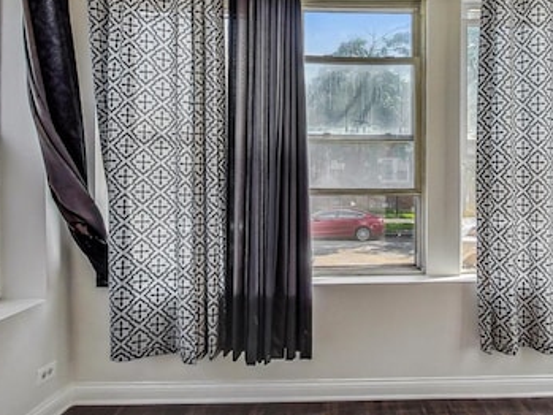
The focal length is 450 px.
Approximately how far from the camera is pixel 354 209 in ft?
8.31

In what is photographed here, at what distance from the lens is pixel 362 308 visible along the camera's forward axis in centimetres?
242

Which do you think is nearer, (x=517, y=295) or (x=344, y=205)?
(x=517, y=295)

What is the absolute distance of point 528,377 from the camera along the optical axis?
230cm

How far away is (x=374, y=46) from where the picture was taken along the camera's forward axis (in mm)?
2423

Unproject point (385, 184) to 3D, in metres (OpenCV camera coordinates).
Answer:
(0.63, -0.13, 2.49)

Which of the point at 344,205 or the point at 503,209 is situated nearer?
the point at 503,209

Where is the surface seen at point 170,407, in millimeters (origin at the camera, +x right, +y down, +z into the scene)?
(-515, 1021, 2555)

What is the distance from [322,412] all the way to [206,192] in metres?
1.26

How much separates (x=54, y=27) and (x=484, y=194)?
87.6 inches

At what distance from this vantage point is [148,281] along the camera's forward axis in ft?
7.90

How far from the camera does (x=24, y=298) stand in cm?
243

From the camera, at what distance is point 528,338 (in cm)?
219

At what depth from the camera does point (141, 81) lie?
7.59 ft

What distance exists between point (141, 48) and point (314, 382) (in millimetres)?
1930

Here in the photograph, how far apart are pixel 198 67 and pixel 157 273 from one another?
1039 mm

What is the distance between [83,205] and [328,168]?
4.03ft

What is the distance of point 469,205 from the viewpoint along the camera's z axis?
7.83 feet

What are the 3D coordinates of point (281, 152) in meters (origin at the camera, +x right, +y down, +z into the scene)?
(0.04, -0.28, 2.24)

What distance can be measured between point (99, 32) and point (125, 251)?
3.56 feet
